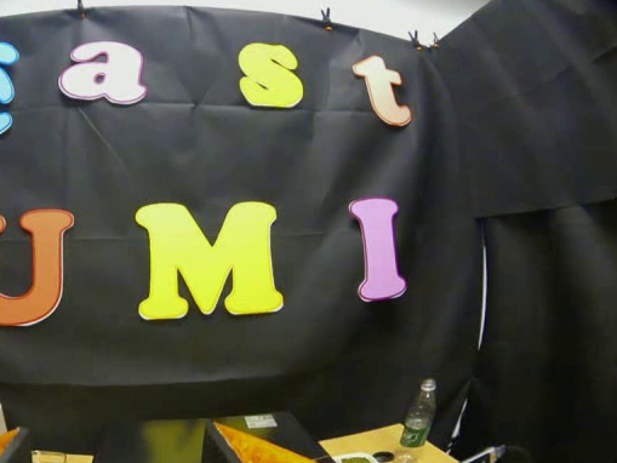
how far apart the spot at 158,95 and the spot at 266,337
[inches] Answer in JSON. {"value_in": 27.2}
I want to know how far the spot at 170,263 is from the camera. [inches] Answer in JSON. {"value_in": 30.6}
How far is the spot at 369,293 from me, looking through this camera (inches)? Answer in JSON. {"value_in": 38.2}
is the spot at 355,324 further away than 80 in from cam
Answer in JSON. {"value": false}
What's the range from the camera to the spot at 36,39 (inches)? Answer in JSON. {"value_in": 27.7}
